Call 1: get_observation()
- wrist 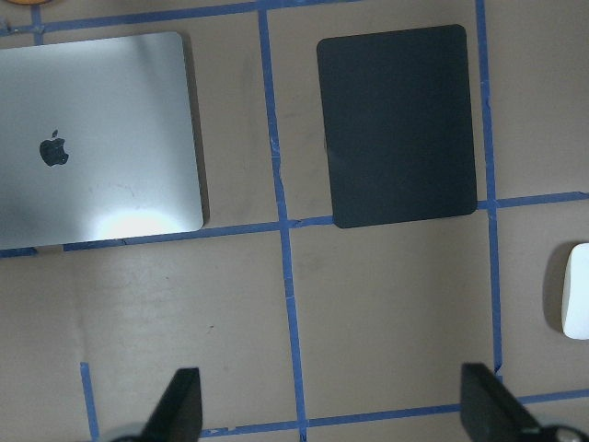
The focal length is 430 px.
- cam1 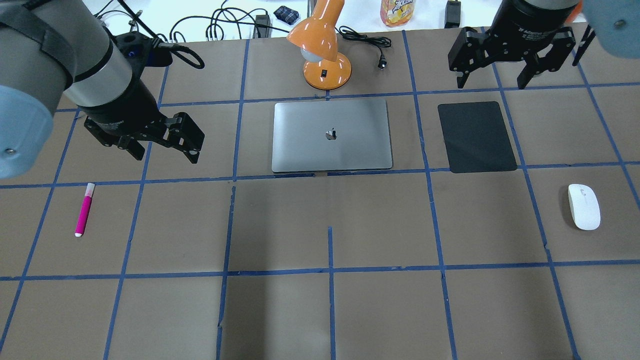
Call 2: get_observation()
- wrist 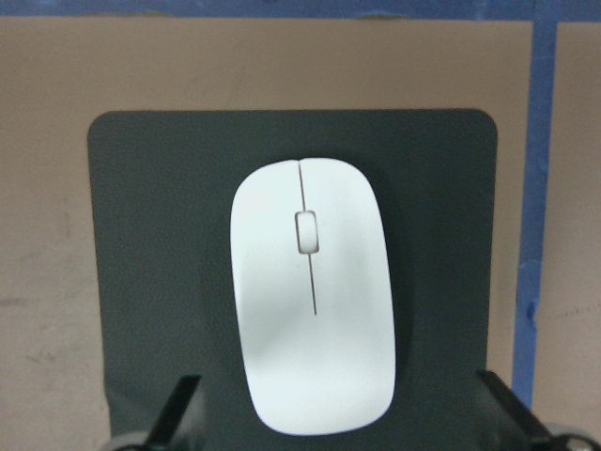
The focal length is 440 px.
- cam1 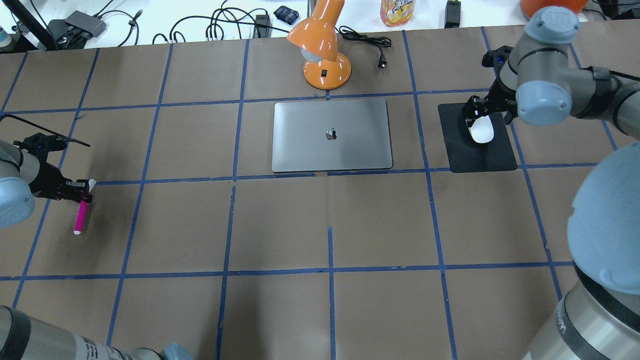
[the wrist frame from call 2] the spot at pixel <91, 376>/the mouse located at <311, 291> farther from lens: spot at pixel <91, 376>
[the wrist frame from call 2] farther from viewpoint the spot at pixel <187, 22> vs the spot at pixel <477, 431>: spot at pixel <187, 22>
